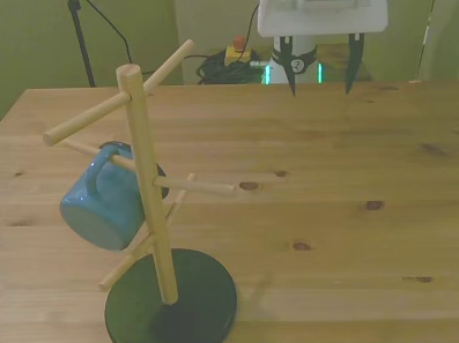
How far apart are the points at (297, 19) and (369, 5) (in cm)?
10.9
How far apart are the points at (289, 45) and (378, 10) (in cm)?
14.3
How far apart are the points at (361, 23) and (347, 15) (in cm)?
2.5
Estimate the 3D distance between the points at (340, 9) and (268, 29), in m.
0.112
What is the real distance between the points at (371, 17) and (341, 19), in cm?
4.5
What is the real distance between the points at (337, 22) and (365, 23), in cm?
4.4
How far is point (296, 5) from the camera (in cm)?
69.5
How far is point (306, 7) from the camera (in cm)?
69.6
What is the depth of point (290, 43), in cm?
71.9
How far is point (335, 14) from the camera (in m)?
0.694
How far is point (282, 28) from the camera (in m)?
0.705
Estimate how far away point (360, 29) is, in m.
0.700
